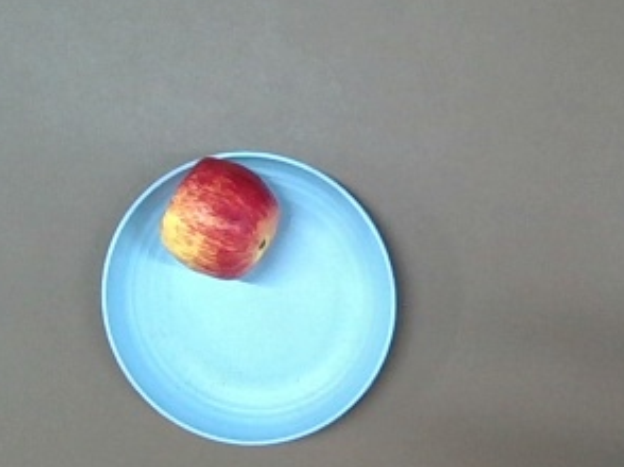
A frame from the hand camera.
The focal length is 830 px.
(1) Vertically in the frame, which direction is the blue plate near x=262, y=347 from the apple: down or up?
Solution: down
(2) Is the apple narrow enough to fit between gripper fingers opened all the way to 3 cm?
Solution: Nope.
